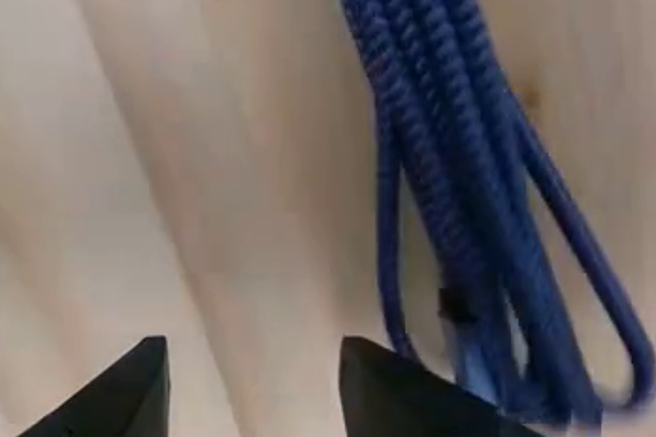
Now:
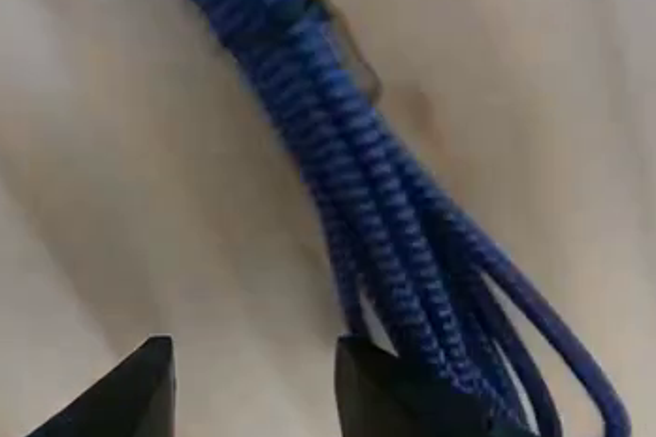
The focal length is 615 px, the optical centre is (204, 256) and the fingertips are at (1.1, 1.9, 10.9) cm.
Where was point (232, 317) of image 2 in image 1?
[305, 280]
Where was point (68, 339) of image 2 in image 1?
[153, 274]
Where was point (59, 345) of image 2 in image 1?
[143, 277]
